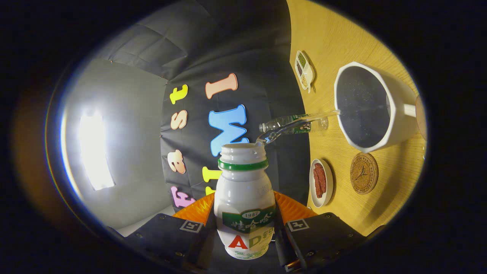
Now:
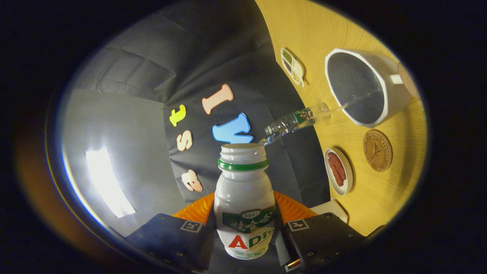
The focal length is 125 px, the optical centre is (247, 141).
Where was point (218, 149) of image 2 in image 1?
[210, 135]
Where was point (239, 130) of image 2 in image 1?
[235, 121]
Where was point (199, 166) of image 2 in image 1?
[187, 148]
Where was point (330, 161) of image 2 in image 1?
[315, 171]
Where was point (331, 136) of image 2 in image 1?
[323, 148]
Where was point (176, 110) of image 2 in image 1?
[178, 89]
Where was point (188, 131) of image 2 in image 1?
[184, 111]
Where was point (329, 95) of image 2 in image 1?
[332, 107]
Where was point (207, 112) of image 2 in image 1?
[208, 97]
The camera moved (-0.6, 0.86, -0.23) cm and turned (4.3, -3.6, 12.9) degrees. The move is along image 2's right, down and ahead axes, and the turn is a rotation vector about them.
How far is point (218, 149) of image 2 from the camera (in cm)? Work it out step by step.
Match in image 1: (210, 135)
Lens distortion: small
Without the rotation = (210, 135) rotated by (-4.3, 3.6, -12.9) degrees = (219, 152)
Disparity in y = 152 − 149 = 3 px, too small to triangulate
Depth ≈ 86.1 cm
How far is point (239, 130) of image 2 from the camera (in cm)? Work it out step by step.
Match in image 1: (235, 121)
Lens distortion: small
Without the rotation = (235, 121) rotated by (-4.3, 3.6, -12.9) degrees = (240, 133)
Disparity in y = 133 − 130 = 3 px, too small to triangulate
Depth ≈ 79.9 cm
